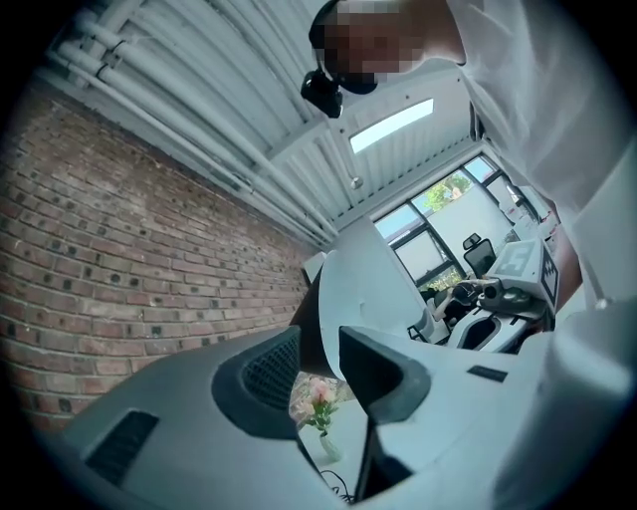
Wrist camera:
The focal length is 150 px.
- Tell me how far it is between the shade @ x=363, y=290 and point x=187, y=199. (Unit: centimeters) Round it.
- About 257 centimeters.
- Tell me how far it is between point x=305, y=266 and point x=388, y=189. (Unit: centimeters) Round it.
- About 227 centimeters.
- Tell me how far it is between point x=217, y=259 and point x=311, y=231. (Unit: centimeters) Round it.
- About 174 centimeters.
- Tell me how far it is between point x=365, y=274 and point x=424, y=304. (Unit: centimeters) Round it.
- About 109 centimeters.
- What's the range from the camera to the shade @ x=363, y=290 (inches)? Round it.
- About 99 inches.
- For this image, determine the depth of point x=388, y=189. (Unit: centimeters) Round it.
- About 268 centimeters.
